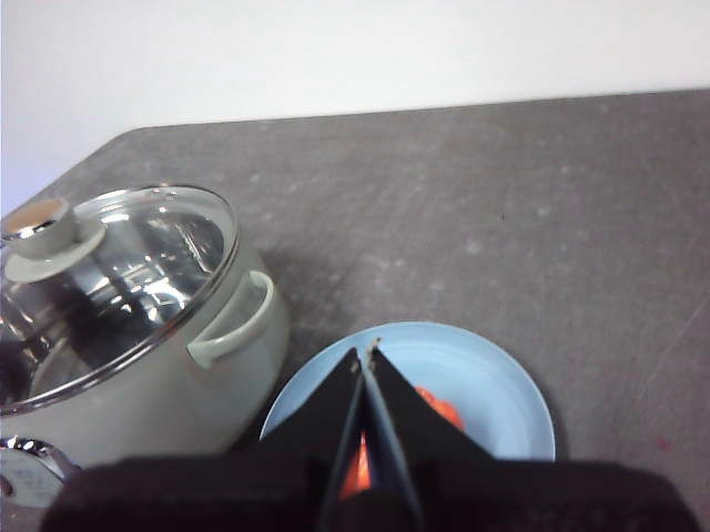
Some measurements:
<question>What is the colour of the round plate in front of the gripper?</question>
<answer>Light blue</answer>
<question>Compute the depth of the plate at (x=489, y=384) in camera coordinates. Measure in centimetres. Answer in JSON.</question>
<answer>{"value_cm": 37.3}</answer>
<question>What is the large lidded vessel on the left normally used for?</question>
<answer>Cooking food</answer>
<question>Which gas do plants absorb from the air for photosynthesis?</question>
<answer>Carbon dioxide</answer>
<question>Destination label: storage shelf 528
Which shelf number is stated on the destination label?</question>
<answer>The label states storage shelf 528.</answer>
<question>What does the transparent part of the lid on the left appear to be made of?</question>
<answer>Glass</answer>
